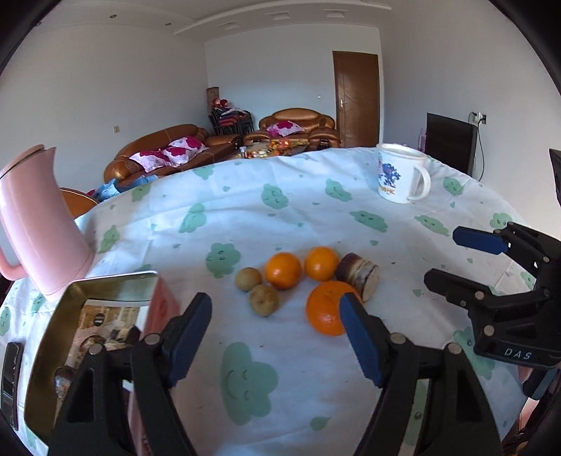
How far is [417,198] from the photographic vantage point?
313 millimetres

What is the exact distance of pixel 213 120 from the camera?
3530mm

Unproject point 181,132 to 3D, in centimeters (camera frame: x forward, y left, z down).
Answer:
(276.6, 142.5, -164.4)

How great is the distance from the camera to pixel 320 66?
2995mm

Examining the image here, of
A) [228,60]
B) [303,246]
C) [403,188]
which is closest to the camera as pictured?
[303,246]

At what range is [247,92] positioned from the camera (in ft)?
11.605

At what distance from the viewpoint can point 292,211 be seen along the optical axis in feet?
1.100

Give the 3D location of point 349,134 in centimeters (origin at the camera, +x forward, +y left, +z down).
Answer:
(371.1, -148.5, -208.2)

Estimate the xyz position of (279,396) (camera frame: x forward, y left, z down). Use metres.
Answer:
(0.124, -0.004, 0.113)

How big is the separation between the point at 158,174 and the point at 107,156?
1.003m

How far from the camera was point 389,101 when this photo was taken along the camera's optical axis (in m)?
2.867

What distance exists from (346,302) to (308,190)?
1.020 ft

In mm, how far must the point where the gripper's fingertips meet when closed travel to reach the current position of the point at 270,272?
73

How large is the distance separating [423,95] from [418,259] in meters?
2.859

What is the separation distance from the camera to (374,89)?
3.048m

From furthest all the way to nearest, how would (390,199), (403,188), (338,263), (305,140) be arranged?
(305,140), (390,199), (403,188), (338,263)

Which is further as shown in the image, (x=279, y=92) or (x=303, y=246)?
(x=279, y=92)

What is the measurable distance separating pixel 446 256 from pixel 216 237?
1.057 feet

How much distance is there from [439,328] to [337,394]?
0.117 m

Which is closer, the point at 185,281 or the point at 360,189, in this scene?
the point at 185,281

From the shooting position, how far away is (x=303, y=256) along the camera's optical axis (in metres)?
0.249

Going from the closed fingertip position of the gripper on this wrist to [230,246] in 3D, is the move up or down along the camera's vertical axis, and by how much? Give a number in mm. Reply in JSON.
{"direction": "up", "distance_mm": 26}

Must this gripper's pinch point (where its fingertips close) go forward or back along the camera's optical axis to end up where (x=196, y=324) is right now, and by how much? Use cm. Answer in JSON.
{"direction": "back", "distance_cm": 4.0}

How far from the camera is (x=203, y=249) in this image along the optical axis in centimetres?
27.6

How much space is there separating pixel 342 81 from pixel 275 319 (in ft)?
14.591

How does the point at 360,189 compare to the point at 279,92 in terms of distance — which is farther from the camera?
the point at 279,92

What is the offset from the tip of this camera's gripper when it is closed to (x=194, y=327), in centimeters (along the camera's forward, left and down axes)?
(-4.4, 3.6, 0.5)
